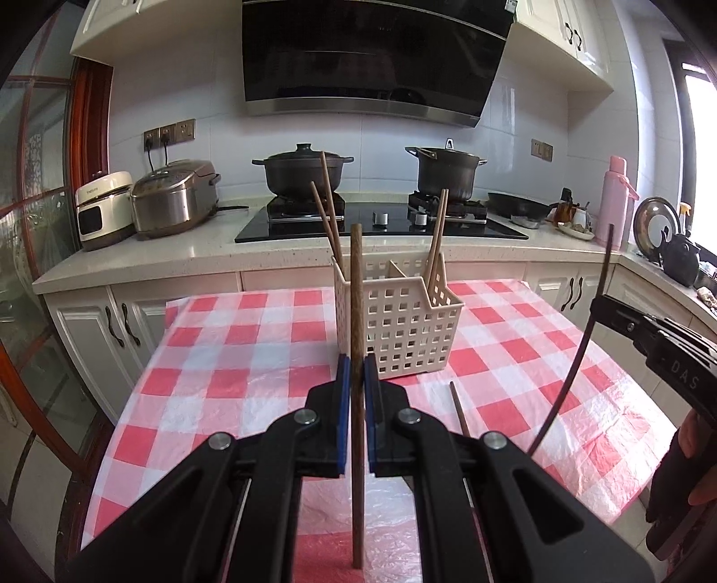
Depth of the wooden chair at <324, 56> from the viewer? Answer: I can't tell, because I don't see any wooden chair.
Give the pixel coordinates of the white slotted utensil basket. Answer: <412, 332>
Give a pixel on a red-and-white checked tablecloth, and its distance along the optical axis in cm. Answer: <251, 359>, 37.8 cm
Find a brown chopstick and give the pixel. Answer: <356, 287>
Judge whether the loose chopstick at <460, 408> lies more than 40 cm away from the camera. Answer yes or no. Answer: No.
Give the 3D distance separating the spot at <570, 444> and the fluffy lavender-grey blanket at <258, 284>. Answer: The camera can't see the fluffy lavender-grey blanket from here.
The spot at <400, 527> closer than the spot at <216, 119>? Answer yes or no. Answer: Yes.
